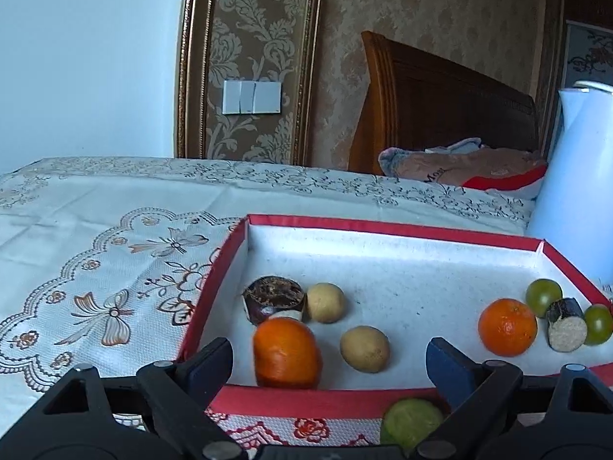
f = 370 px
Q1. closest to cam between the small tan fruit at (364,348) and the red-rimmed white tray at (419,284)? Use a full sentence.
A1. Measured from the camera, the closer of the small tan fruit at (364,348) and the red-rimmed white tray at (419,284) is the small tan fruit.

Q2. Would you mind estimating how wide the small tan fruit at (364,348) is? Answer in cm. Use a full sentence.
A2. The estimated width of the small tan fruit at (364,348) is 2.9 centimetres.

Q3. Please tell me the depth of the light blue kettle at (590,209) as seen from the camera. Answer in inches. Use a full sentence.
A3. The estimated depth of the light blue kettle at (590,209) from the camera is 13.7 inches.

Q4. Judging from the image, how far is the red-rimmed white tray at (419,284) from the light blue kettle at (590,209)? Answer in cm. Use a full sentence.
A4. The direct distance between the red-rimmed white tray at (419,284) and the light blue kettle at (590,209) works out to 24.2 centimetres.

